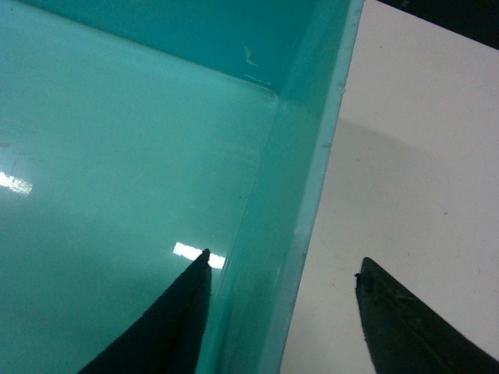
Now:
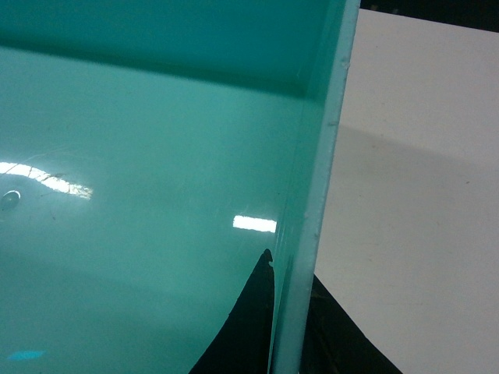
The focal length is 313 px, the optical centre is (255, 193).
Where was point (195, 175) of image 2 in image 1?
[143, 187]
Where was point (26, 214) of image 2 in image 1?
out of view
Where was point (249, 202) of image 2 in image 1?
[199, 226]
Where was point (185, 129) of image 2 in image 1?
[140, 133]
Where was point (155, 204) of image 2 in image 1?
[94, 215]
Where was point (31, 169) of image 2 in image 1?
out of view
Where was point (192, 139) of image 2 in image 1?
[146, 145]
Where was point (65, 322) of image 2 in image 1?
out of view
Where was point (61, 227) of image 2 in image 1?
out of view
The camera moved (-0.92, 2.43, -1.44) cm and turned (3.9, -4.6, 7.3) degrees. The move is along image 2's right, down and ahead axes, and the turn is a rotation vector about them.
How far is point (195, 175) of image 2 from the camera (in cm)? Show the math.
Same point in image 1: (143, 187)
Lens distortion: small
Without the rotation = (143, 187) rotated by (-3.9, 4.6, -7.3) degrees = (172, 221)
Disparity in y = 221 − 175 = 46 px
Pixels from centre = 221 − 193 = 28 px
Depth = (focal length × move down − pixels from centre × move ahead) ÷ disparity = (313 × 2.43 − 28 × (-1.44)) ÷ 46 = (760.59 − (-40.32)) ÷ 46 = 800.91 ÷ 46 = 17.4 cm
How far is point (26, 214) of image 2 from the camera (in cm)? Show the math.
Same point in image 1: out of view, so can't triangulate
Depth ≈ 17.1 cm
